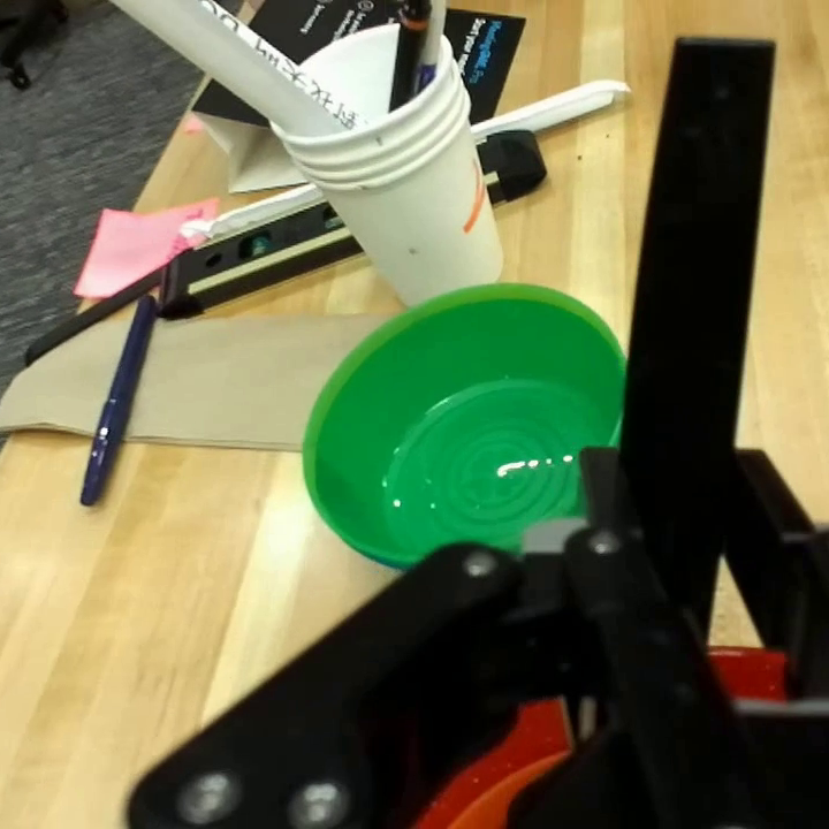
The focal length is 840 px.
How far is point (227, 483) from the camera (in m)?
0.386
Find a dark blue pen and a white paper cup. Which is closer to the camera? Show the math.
Dark blue pen: at (135, 352), depth ≈ 44.8 cm
White paper cup: at (395, 168), depth ≈ 33.2 cm
Depths: 33.2 < 44.8
Answer: white paper cup
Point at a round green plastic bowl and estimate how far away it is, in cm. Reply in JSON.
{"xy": [472, 395], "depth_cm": 35.3}
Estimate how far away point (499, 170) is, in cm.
44.1
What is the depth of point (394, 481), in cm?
33.8
